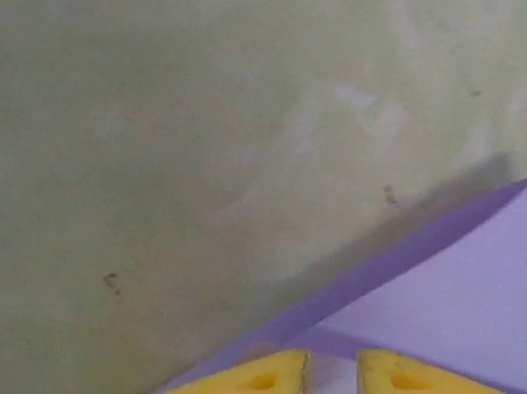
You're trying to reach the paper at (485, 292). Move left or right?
right
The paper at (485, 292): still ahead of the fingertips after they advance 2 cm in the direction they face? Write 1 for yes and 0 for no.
1
